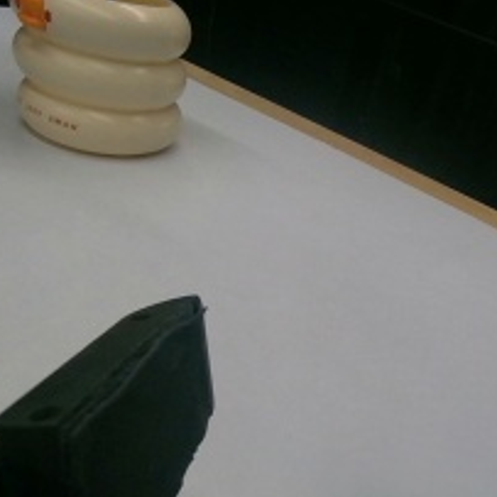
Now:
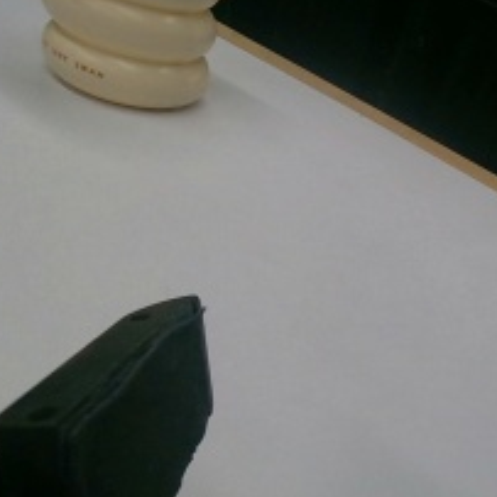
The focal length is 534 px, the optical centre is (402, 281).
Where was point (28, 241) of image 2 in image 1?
[2, 296]
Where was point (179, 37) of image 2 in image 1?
[151, 86]
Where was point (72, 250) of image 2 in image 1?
[46, 303]
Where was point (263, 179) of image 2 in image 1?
[238, 219]
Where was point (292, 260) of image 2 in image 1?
[268, 298]
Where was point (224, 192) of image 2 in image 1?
[199, 234]
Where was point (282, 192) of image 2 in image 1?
[258, 230]
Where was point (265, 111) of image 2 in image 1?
[241, 151]
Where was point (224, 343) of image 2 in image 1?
hidden
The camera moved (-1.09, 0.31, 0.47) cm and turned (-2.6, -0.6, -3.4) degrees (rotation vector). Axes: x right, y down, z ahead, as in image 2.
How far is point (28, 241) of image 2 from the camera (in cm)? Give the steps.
Same point in image 1: (2, 296)
Lens distortion: too large to triangulate
Depth: about 22.5 cm
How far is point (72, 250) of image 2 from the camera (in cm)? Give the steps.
Same point in image 1: (46, 303)
Lens distortion: small
Without the rotation = (46, 303) rotated by (2.6, 0.6, 3.4) degrees = (54, 258)
Disparity in x = 54 - 72 = -18 px
Pixels from centre = 54 - 402 = -348 px
Depth = (focal length * move right - pixels from centre * move ahead) / disparity = (534 * (-1.09) - (-348) * 0.47) / (-18) = (-582.06 - (-163.56)) / (-18) = -418.5 / (-18) = 23.2 cm
